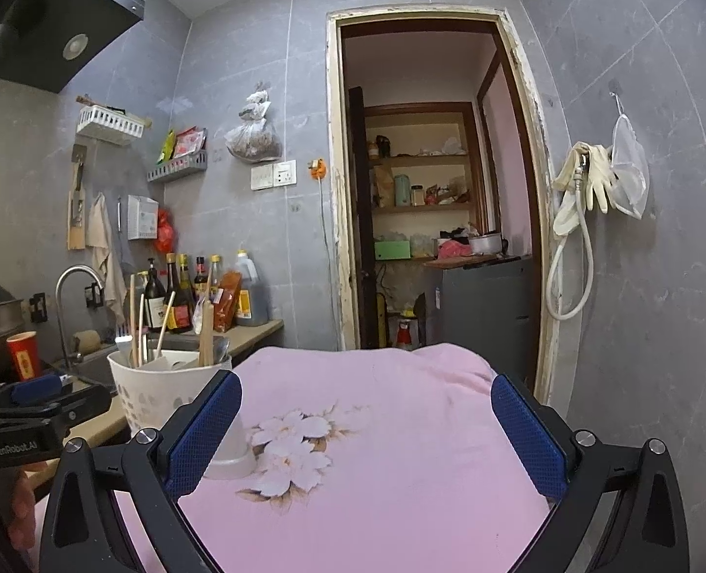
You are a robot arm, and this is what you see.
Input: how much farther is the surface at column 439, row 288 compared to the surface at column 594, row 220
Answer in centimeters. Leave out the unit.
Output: 62.5
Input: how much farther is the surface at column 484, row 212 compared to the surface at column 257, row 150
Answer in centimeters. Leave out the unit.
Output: 109.4
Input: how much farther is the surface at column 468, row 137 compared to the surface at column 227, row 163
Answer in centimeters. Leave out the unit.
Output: 95.7
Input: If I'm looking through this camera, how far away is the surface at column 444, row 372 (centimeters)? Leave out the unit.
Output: 46.6
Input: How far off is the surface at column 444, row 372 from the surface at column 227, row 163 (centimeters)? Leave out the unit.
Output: 102.6
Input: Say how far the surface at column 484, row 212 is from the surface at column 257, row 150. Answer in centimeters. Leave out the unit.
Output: 168.3
